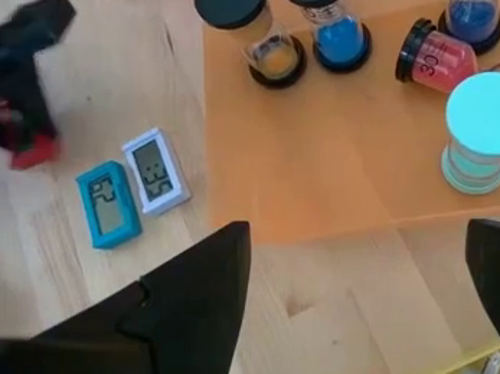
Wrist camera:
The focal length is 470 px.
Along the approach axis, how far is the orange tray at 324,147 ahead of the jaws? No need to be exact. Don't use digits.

Nine inches.

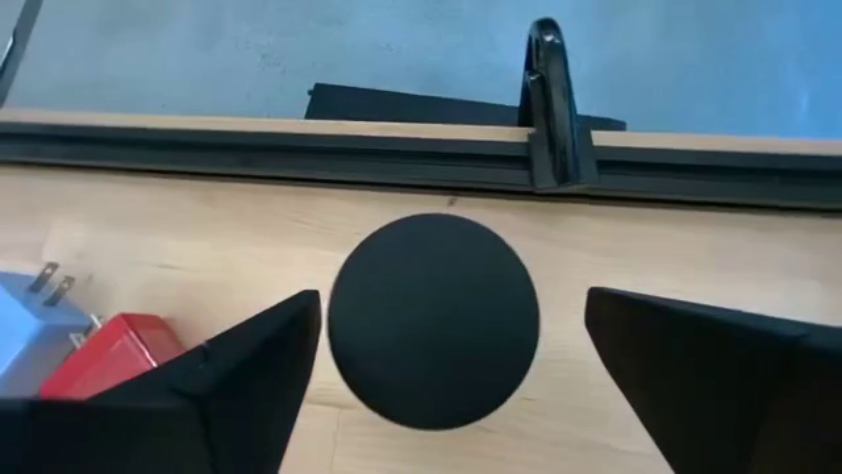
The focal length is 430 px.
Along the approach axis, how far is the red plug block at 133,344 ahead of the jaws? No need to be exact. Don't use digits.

Two inches.

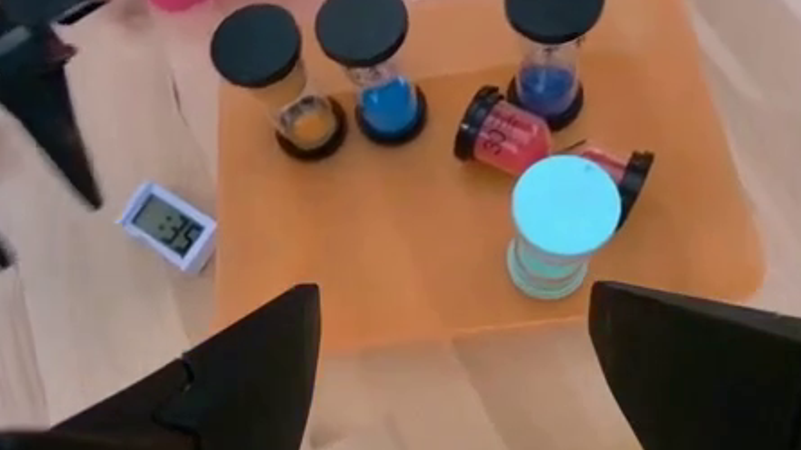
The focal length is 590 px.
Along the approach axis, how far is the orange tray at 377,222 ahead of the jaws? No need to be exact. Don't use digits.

Nine inches.

